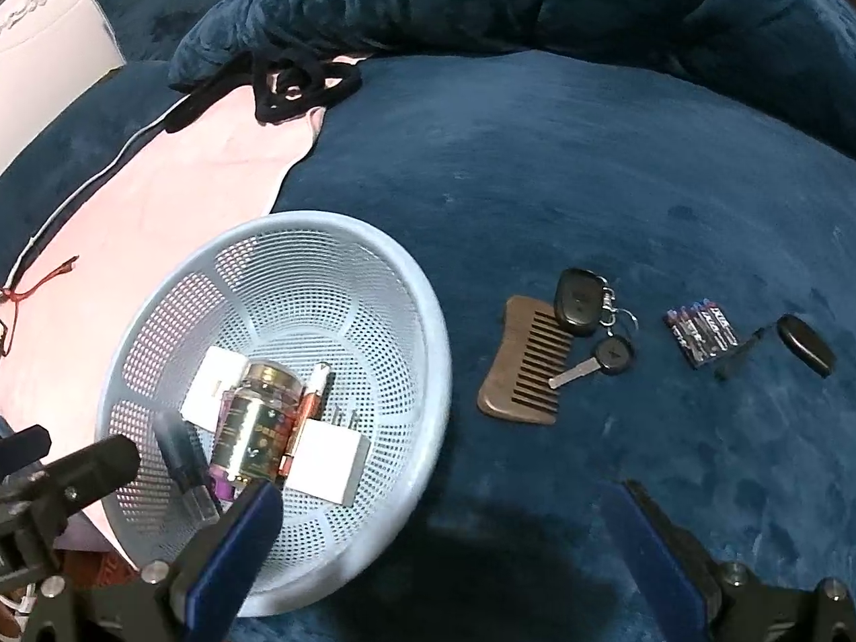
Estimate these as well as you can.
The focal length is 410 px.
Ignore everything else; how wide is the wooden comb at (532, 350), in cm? 4.7 centimeters
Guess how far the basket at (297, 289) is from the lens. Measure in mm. 303 millimeters
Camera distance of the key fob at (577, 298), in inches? 11.1 inches
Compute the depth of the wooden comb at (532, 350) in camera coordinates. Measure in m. 0.273 meters
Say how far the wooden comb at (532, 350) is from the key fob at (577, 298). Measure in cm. 5.4 centimeters
